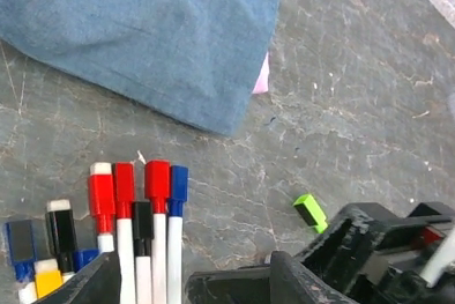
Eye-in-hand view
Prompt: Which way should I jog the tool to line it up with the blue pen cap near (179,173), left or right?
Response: Left

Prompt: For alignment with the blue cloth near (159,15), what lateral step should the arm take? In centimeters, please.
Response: Left by 2.0 centimeters

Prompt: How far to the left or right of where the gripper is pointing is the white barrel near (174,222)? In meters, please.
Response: Left by 0.014 meters

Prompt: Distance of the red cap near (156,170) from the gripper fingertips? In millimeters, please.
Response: 143 millimeters

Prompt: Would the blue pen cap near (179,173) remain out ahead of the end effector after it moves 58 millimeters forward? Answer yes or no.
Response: Yes

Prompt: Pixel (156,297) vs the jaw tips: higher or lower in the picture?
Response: Lower

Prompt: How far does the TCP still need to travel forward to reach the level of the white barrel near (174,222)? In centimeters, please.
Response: 9.4 centimeters

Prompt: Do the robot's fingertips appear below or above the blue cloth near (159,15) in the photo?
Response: Below

